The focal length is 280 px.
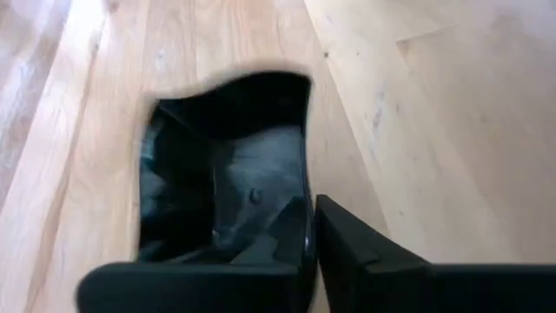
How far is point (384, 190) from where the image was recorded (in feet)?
0.464

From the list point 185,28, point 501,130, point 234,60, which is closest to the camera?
point 501,130

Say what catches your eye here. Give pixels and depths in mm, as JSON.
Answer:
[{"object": "mini shaped plate", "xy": [221, 165], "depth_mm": 163}]

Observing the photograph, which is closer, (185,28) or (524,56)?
(524,56)

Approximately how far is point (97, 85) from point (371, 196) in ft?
0.754

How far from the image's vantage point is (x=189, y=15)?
252mm

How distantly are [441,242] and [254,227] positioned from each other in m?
0.086

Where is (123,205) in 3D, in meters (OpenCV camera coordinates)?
(-0.094, 0.029, 0.169)

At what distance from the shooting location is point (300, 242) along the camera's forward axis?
0.224 ft

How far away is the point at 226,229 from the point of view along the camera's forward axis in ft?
0.473

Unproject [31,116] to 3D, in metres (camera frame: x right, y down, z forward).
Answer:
(-0.203, -0.034, 0.228)

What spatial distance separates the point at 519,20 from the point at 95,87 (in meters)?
0.309

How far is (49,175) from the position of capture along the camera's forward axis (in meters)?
0.193

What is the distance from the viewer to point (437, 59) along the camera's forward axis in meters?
0.174

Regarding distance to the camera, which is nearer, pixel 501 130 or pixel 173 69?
pixel 501 130

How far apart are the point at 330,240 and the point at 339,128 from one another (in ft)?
0.318

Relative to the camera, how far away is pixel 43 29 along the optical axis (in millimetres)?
297

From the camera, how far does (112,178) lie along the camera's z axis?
181 mm
